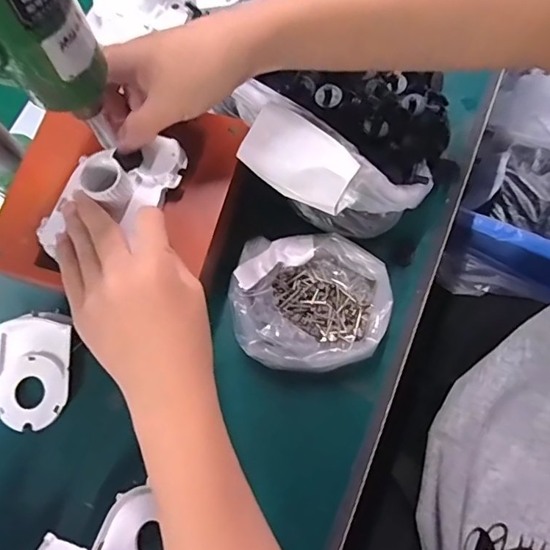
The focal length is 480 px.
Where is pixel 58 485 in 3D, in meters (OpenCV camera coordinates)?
(-0.155, 0.150, 0.351)

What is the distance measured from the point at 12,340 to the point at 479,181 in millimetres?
620

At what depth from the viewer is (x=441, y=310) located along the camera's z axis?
1.868ft

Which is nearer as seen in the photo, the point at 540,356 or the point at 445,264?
the point at 540,356

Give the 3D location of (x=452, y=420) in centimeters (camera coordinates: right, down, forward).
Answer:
(13.7, 11.2, 38.4)

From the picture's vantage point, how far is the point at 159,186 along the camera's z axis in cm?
31.9

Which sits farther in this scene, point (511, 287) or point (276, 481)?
point (511, 287)

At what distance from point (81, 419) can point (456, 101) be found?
413 millimetres

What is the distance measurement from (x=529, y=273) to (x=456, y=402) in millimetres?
266

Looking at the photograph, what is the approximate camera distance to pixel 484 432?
34.1cm

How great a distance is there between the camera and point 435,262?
0.39 meters

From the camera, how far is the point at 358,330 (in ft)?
1.18

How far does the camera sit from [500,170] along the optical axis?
2.230 feet

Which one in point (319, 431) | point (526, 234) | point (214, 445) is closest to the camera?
point (214, 445)

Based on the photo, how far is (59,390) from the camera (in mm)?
361

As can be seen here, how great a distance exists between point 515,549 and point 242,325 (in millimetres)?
203

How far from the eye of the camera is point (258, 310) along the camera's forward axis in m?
0.36

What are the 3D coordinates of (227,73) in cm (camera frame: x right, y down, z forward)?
(-2.8, -12.0, 28.0)

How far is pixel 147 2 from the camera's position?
1.446 ft

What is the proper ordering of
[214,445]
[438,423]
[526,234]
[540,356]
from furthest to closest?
[526,234] → [438,423] → [540,356] → [214,445]

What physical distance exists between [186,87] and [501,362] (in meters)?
0.28

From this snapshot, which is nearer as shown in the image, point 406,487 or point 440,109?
point 440,109

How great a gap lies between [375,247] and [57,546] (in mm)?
289
